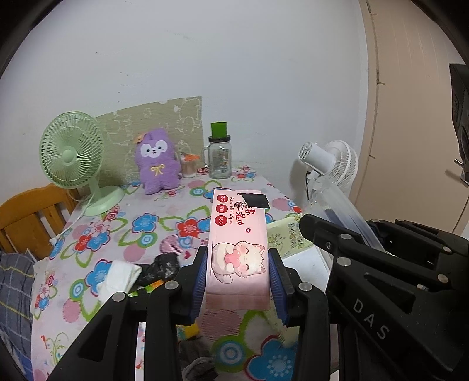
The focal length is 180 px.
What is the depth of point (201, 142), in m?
0.66
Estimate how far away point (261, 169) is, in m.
0.82
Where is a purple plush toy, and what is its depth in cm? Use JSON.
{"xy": [155, 160], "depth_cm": 51.0}
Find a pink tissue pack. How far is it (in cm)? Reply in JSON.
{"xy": [238, 283], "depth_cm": 10.2}
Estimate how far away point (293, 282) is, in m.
0.08
